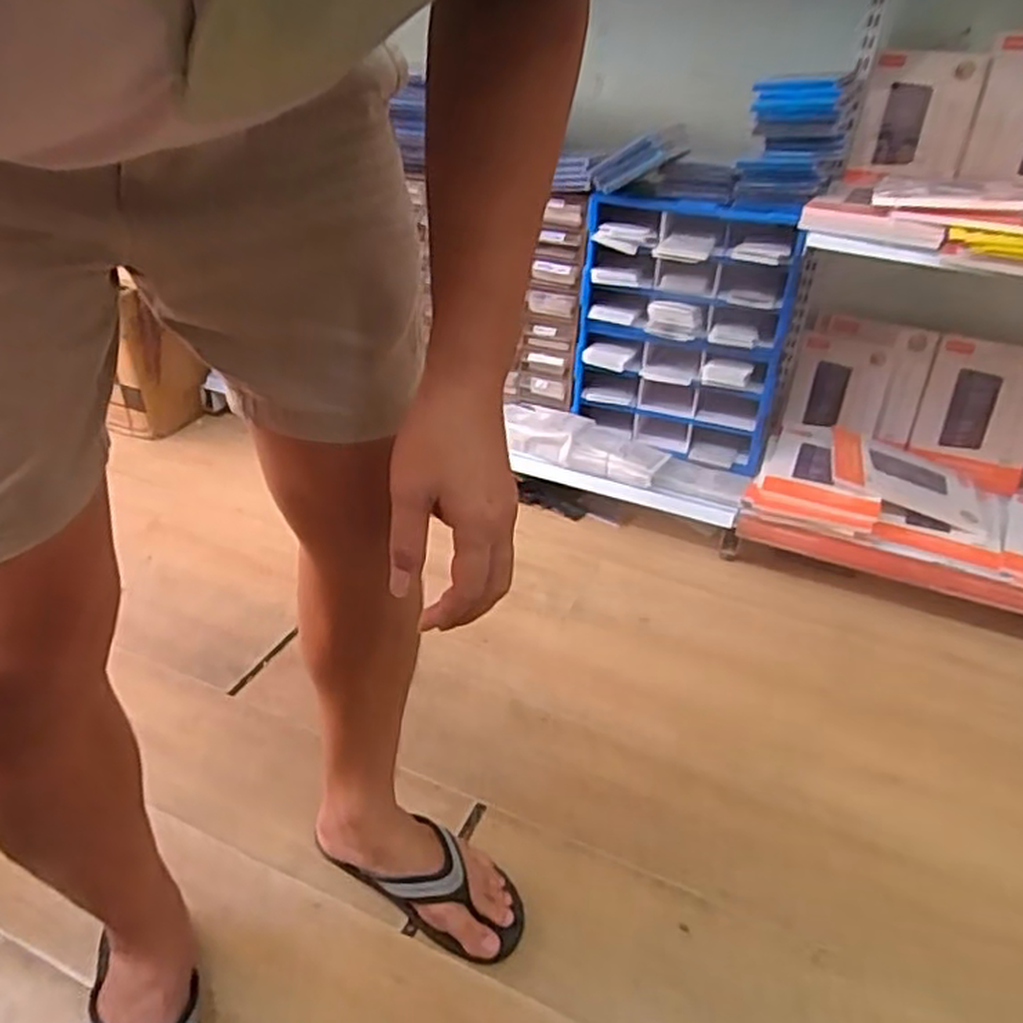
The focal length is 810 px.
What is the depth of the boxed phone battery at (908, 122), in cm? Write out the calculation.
Endpoints: (846, 170), (988, 55)
Real size ≈ 30.1 cm
Apparent size = √((988 − 846)² + (170 − 55)²) = 183 px
Depth = focal length × real size / apparent size = 810 × 30.1 / 183 = 133.2 cm
